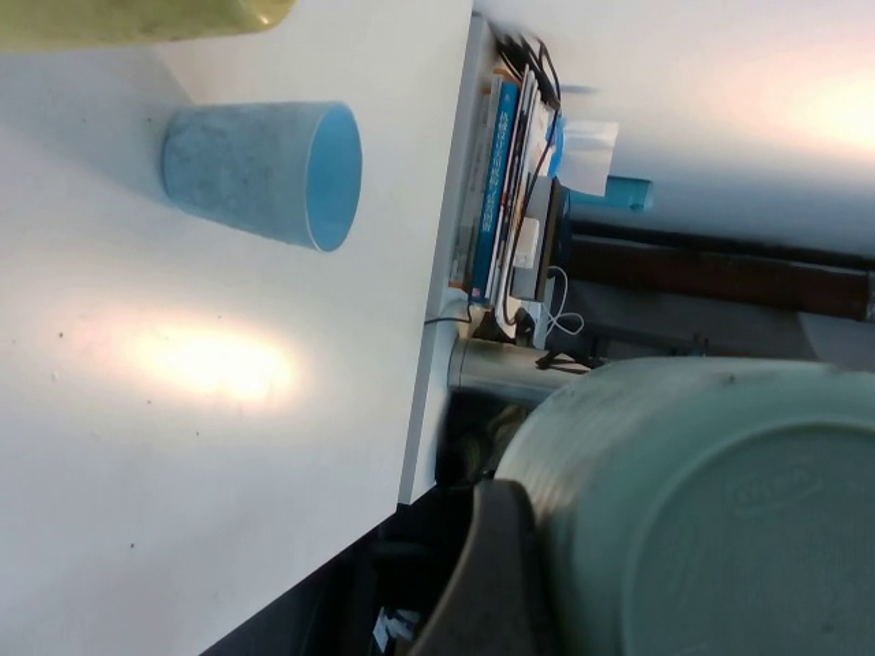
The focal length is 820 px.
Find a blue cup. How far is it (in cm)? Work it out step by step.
Position in the image: (265, 172)
Edge pixels: (162, 171), (360, 177)
Apparent size = √((360 - 162)² + (177 - 171)²) = 198 px
Real size ≈ 10.8 cm
Distance = focal length · real size / apparent size = 820 · 10.8 / 198 = 44.7 cm
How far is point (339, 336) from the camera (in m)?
0.740
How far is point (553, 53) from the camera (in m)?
1.140
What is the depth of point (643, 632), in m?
0.090
